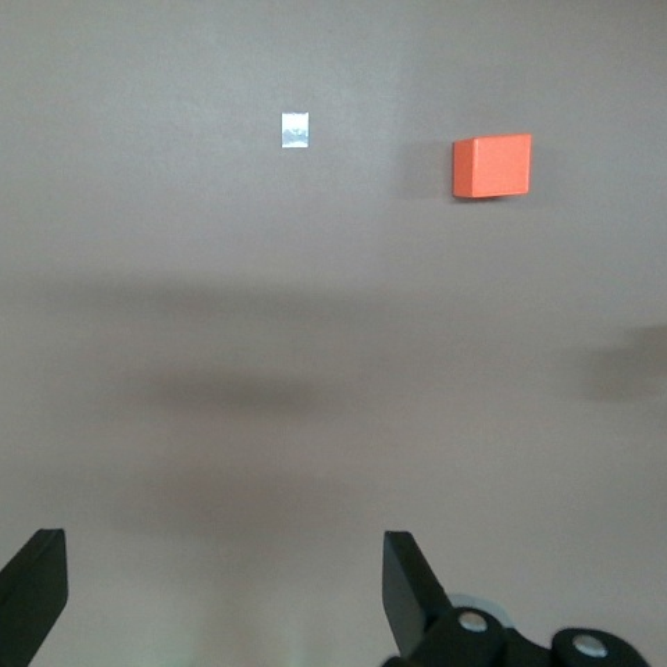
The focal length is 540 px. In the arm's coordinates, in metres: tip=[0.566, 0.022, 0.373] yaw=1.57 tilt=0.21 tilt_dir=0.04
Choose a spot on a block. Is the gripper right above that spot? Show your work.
Block: pixel (492, 166)
Spot straight below the gripper: (245, 292)
Offset right in the picture ~ 0.212 m
Offset up in the picture ~ 0.112 m
Picture right, in the arm's axes = (cos(yaw), sin(yaw)) = (cos(1.57), sin(1.57)) = (0.001, 1.000)
Picture up, in the arm's axes = (-sin(yaw), cos(yaw)) = (-1.000, 0.001)
Move = offset right * picture right + offset up * picture up = 0.212 * (0.001, 1.000) + 0.112 * (-1.000, 0.001) = (-0.112, 0.212) m
Goal = tip + move = (0.566, 0.022) + (-0.112, 0.212) = (0.454, 0.234) m
Distance to move = sqrt((-0.112)**2 + 0.212**2) = 0.240 m
Lined up (within 0.02 m)? 0.240 >= 0.02, so no
